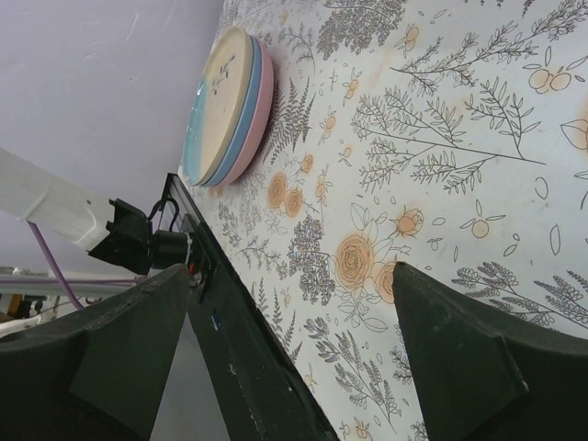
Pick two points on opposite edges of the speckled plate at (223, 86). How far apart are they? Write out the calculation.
Real size ≈ 19.8 cm
Opposite edges: (196, 184), (240, 27)
Size in pixels = √((240 - 196)² + (184 - 27)²) = 163 px
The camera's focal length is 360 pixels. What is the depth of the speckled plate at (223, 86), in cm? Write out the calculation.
Distance from the camera = focal length · real size / size in pixels = 360 · 19.8 / 163 = 43.7 cm
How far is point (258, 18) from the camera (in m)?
0.52
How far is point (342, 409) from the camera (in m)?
0.25
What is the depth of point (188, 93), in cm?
76.6
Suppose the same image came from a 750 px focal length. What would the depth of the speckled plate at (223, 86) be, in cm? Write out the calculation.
Distance from the camera = focal length · real size / size in pixels = 750 · 19.8 / 163 = 91.1 cm
